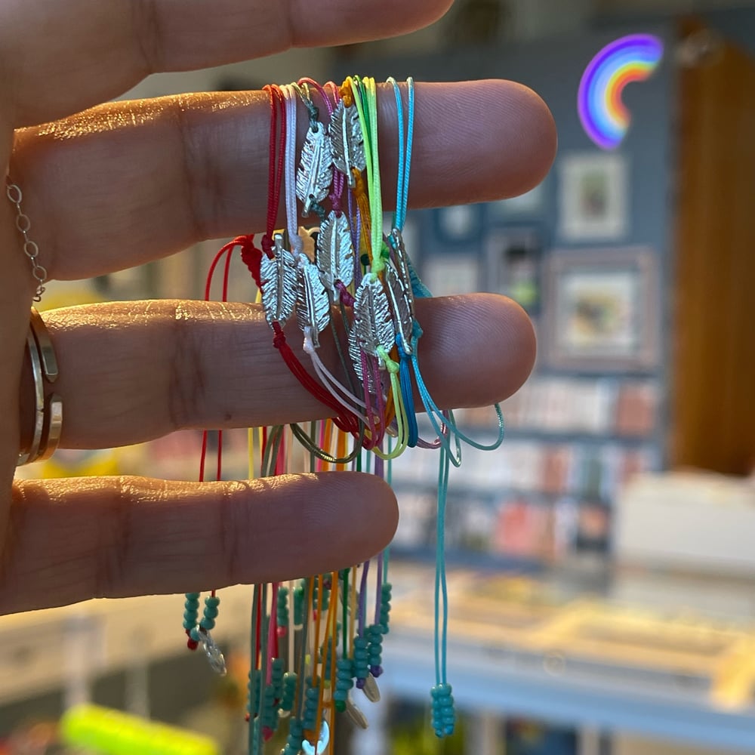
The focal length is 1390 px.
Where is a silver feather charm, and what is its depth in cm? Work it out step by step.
Location: (400, 290)
Opposite edges: (394, 228), (408, 353)
Span in pixels = sqrt((408 - 394)^2 + (353 - 228)^2) = 126 px
True span: about 1.7 cm
Depth = focal length * true span / span in pixels = 1390 * 1.7 / 126 = 18.8 cm
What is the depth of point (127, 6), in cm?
18.7
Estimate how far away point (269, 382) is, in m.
0.20
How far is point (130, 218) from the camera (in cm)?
19.5
